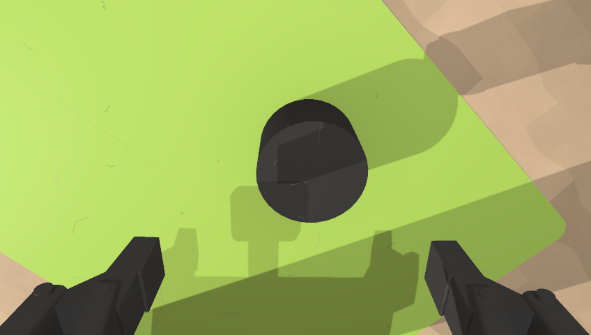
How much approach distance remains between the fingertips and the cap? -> 3.6 cm.
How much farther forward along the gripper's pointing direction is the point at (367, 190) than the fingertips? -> 6.8 cm.
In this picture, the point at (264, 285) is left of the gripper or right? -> Left.
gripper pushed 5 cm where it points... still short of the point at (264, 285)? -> Yes.
